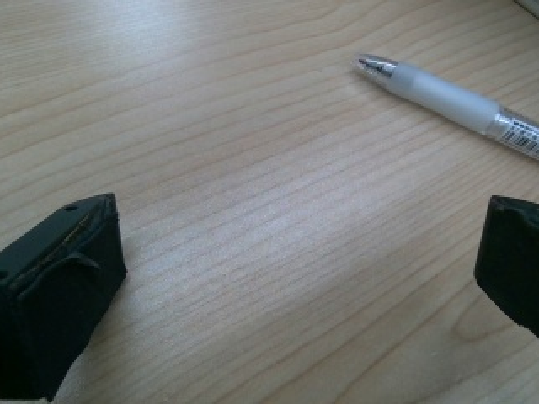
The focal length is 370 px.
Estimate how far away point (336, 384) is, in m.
0.09
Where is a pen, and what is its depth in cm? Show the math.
Position in the image: (465, 106)
Edge pixels: (483, 134), (496, 103)
Size in the image = √((496 - 483)² + (134 - 103)²) = 34 px
Real size ≈ 1.1 cm
Distance from the camera = focal length · real size / size in the image = 370 · 1.1 / 34 = 12.0 cm
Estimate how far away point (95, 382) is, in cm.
8.5
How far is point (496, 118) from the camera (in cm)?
12.8
